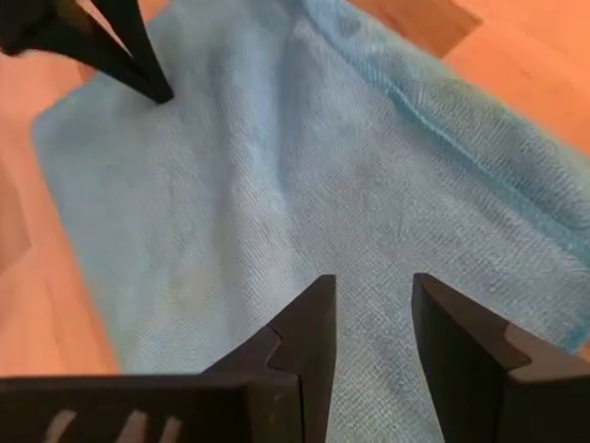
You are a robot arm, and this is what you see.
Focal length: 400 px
- Measure the point at (264, 212) to the point at (183, 89), straight line. Use millimeters.
- approx. 105 mm
- What's the z-distance of the point at (144, 167) from the camera in millimeters?
- approx. 240 mm
- am i right that the point at (264, 212) is further from camera than the point at (578, 240)
Reply YES or NO.
- YES
- Estimate the extra distance from the camera to the point at (309, 375) compared with the point at (248, 410). Use millimeters.
- approx. 27 mm
- How far away from the viewer does the point at (346, 401) sit in millimeters?
- approx. 149 mm
